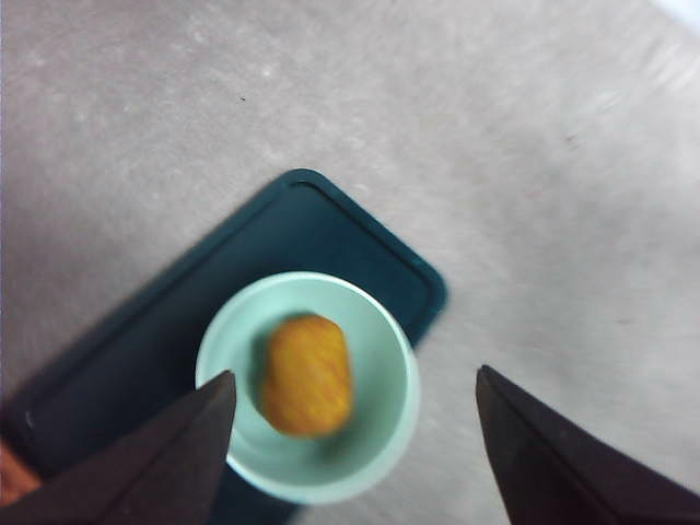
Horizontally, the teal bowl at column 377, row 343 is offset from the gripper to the right.
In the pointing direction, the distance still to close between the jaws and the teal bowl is 17 centimeters.
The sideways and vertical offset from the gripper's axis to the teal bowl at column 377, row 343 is 1 centimeter right and 9 centimeters down.
